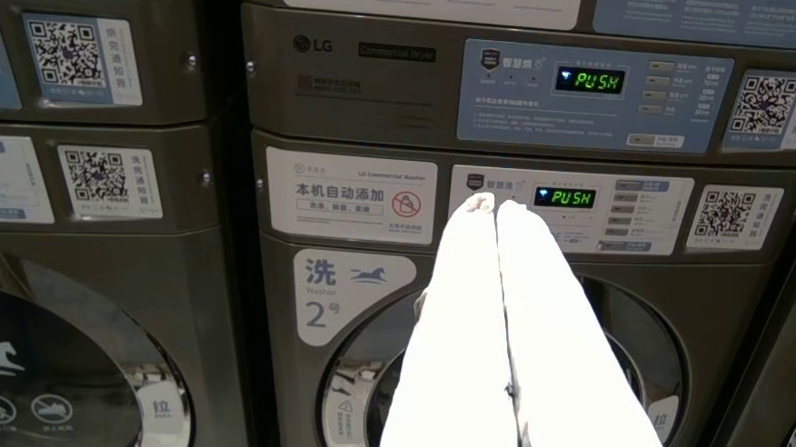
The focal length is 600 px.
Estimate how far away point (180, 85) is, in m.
0.614
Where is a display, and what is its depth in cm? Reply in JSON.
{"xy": [582, 80], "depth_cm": 59.2}
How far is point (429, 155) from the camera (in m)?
0.633
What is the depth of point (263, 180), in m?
0.663
